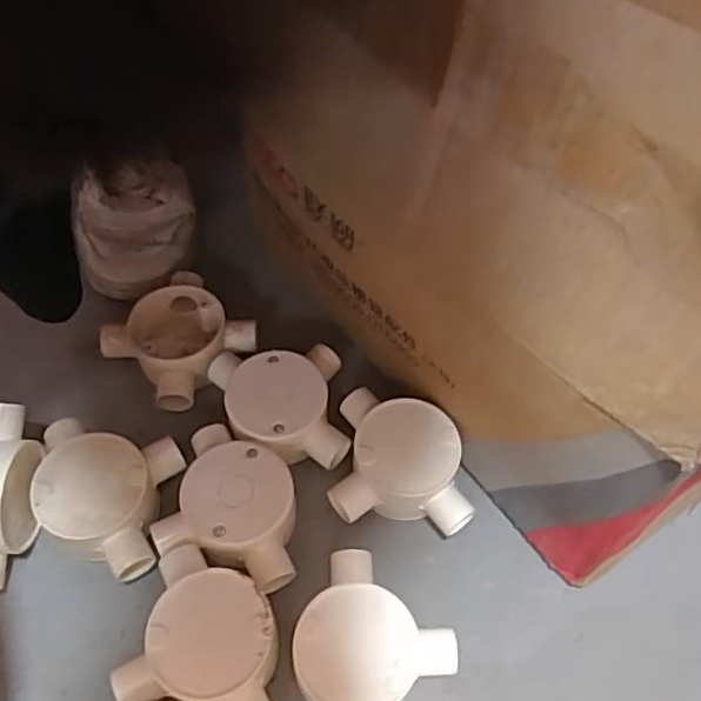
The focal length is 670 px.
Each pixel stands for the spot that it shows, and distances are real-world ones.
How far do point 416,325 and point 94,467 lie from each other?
20.4cm

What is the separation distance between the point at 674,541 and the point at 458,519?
0.14 metres

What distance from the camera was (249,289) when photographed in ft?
1.68

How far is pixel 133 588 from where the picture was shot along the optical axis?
15.37 inches

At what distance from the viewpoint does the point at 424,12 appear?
0.26 metres

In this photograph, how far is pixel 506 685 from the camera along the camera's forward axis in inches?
14.47

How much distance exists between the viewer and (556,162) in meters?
0.25

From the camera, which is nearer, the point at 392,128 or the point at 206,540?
the point at 392,128

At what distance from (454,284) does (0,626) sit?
12.49 inches

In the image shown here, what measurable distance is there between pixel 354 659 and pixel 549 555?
13.5cm

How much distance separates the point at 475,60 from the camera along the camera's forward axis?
0.827 feet

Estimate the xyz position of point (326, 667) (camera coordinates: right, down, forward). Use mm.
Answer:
(-12, 158, 332)

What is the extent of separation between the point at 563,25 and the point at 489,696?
0.33m

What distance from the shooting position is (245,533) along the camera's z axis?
370 mm

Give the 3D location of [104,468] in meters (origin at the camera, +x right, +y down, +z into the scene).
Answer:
(-0.144, 0.069, 0.388)

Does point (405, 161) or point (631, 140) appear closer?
point (631, 140)

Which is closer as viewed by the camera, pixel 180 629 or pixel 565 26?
pixel 565 26

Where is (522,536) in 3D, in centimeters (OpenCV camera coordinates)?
(10.6, 11.5, 41.1)

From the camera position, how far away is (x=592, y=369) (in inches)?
10.60

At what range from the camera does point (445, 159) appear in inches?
11.11

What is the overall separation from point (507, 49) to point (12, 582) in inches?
15.05

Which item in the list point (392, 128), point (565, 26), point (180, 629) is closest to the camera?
point (565, 26)

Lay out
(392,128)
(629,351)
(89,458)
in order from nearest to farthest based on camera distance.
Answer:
(629,351), (392,128), (89,458)
